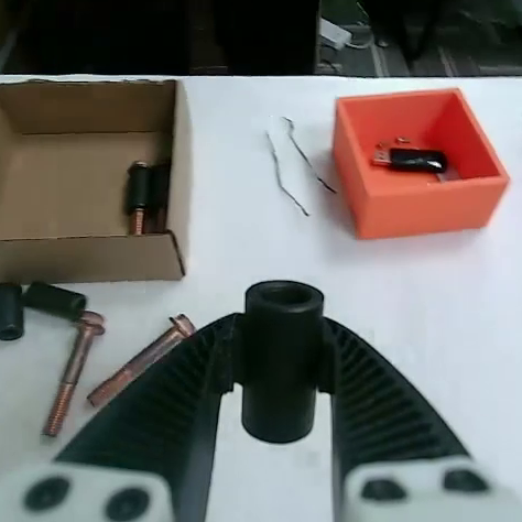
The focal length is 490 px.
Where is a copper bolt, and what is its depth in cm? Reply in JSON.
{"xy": [91, 323], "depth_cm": 30.5}
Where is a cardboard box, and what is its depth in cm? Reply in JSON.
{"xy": [28, 210], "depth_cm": 36.9}
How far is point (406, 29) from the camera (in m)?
1.586
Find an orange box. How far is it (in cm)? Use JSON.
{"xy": [392, 203], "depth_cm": 33.3}
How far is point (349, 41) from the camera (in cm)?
157.1
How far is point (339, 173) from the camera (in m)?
0.398
